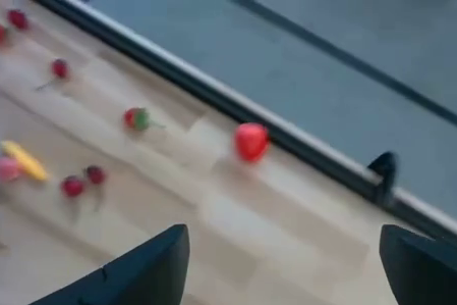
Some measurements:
Input: How far in front of the end effector tip, along its axis, is the small red berry near x=71, y=184? (in meters)
Output: 0.246
Input: side-to-side offset of the small red berry near x=71, y=184 from fingertips
(in meters) Use signs: + is right.
Output: -0.224
